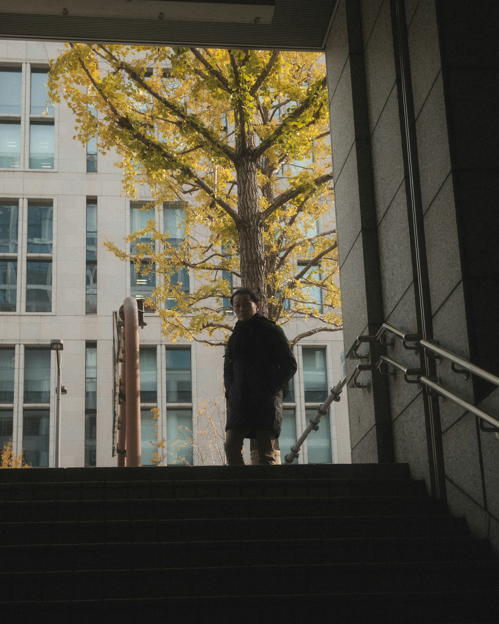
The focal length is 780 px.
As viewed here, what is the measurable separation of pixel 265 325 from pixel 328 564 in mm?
2960

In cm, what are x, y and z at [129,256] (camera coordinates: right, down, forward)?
(-279, -130, 1806)

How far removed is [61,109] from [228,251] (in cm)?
1619

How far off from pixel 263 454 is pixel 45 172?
2379cm

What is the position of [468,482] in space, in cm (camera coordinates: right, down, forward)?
(145, 113, 515)

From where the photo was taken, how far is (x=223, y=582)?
3938mm

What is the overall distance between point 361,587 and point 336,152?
5636 millimetres

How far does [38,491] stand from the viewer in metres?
5.12

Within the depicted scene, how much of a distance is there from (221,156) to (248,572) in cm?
847

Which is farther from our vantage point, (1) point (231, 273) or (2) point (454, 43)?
(1) point (231, 273)

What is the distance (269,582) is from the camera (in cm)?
393

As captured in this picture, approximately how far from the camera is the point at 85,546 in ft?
13.8

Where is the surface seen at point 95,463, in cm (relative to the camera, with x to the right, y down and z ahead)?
(-498, 489, 2509)

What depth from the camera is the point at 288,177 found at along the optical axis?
13625 millimetres

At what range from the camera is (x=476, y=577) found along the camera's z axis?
4.16 metres

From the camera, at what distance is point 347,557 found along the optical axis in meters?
4.34

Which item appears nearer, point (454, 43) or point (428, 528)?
point (428, 528)

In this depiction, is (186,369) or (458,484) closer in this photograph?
(458,484)

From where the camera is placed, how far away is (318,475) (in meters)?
5.85

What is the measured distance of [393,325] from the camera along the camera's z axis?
6.94 m

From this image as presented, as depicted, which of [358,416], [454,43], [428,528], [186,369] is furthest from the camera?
[186,369]

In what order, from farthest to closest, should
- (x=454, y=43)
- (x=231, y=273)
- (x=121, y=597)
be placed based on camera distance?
1. (x=231, y=273)
2. (x=454, y=43)
3. (x=121, y=597)

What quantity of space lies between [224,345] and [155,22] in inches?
291
